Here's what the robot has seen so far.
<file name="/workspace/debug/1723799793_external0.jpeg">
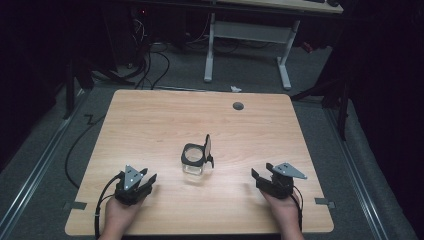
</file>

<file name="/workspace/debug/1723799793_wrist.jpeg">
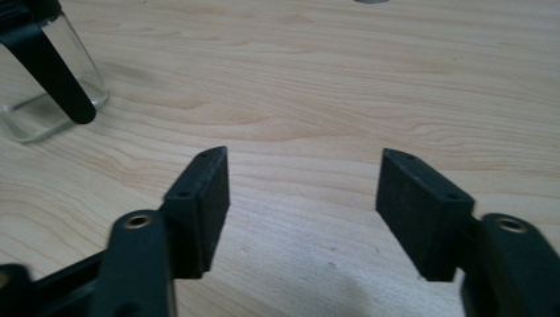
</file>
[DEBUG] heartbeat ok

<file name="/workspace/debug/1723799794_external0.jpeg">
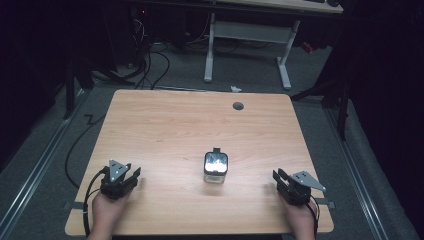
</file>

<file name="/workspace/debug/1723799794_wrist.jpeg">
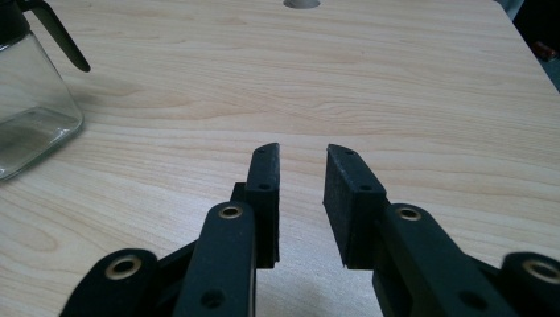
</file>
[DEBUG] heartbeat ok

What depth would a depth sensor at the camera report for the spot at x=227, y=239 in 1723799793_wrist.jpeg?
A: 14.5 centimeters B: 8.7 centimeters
A
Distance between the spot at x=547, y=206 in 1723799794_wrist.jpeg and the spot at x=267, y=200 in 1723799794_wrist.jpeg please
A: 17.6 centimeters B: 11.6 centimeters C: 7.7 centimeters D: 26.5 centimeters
A
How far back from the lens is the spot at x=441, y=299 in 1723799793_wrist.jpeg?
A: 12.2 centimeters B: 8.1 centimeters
A
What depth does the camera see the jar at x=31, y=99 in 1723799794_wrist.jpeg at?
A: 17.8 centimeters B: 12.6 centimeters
A
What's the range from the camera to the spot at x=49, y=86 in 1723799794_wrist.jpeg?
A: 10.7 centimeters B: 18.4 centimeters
B
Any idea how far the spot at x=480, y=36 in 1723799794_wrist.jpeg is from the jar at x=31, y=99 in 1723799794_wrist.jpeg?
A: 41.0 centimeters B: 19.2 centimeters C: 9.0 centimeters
A
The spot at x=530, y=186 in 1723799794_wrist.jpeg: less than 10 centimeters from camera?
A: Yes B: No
B
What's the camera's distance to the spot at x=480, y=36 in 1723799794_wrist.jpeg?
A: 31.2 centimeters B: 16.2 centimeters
A
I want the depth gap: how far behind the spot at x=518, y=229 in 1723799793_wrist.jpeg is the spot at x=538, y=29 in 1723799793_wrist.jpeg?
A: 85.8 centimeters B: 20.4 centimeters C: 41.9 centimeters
B
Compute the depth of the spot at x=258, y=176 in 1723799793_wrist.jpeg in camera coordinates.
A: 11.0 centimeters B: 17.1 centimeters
B
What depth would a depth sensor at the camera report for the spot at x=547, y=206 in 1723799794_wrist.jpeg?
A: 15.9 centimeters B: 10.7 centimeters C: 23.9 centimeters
A
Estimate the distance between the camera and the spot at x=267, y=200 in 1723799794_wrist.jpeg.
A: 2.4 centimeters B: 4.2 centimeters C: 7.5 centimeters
C
